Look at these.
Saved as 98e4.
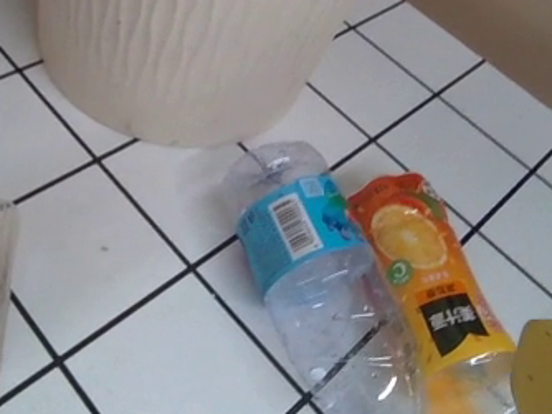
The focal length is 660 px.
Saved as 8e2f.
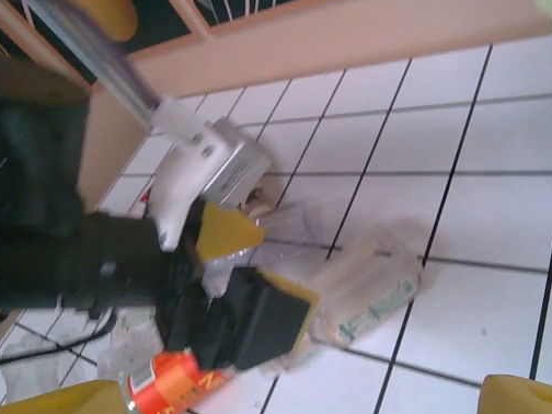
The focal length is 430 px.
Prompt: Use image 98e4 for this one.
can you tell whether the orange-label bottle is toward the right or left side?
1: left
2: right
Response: 2

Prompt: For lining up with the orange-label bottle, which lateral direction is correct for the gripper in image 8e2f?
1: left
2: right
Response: 1

